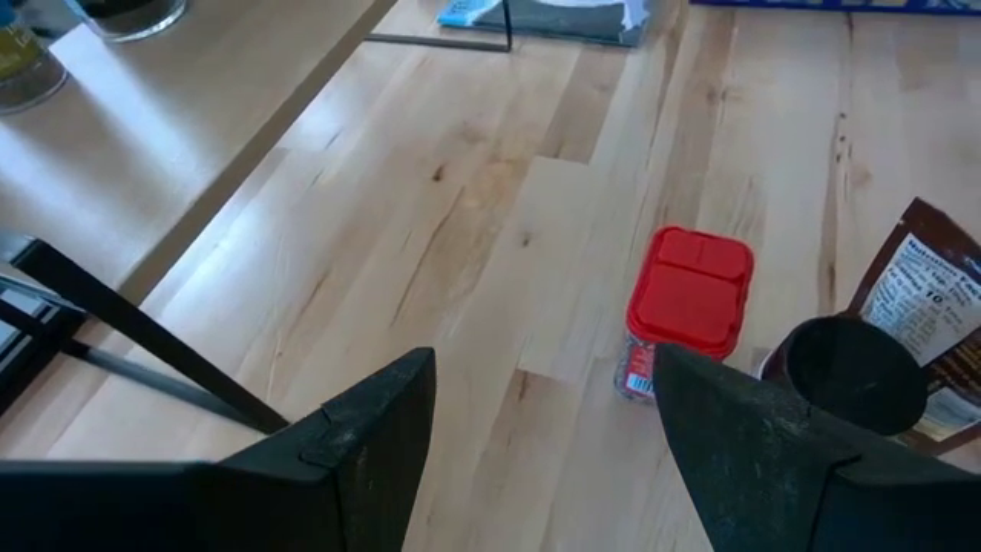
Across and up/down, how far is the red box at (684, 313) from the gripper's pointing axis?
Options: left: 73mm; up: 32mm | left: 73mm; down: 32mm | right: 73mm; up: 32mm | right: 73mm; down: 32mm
right: 73mm; down: 32mm
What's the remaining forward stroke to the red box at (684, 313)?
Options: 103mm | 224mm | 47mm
103mm
